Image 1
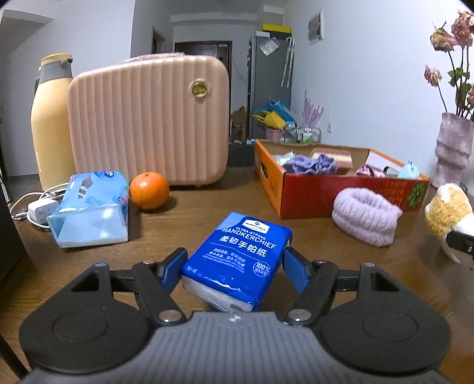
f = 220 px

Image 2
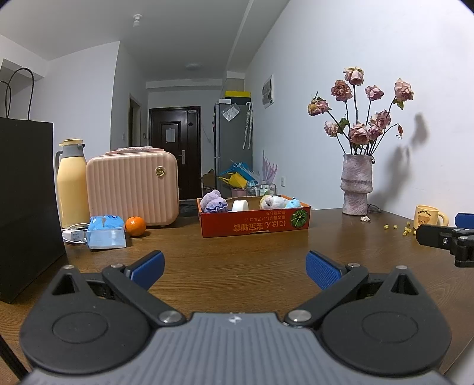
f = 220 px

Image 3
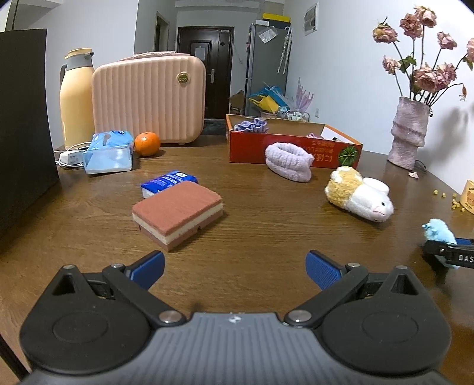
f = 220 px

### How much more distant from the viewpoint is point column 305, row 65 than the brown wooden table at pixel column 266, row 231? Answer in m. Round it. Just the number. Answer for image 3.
1.76

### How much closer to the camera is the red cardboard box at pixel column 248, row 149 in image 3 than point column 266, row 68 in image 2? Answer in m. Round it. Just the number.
1.91

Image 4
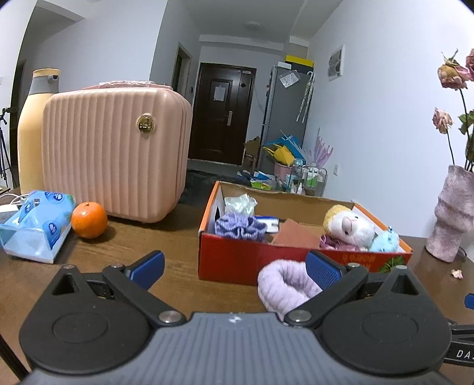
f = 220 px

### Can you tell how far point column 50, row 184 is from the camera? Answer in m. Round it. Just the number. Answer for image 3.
0.33

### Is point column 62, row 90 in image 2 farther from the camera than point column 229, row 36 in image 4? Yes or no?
No.

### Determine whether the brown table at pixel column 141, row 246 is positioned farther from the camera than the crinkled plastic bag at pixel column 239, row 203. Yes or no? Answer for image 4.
No.

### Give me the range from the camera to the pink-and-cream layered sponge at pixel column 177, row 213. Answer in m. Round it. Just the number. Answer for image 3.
0.24

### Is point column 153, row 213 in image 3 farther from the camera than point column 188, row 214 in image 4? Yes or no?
No.

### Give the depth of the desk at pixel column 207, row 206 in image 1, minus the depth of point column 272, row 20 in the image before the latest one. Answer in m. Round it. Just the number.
-2.00

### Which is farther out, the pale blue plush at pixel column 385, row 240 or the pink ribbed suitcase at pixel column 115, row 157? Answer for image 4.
pink ribbed suitcase

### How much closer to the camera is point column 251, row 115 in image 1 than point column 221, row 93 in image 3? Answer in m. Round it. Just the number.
1.61

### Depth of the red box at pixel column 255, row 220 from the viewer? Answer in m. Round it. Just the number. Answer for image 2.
0.61

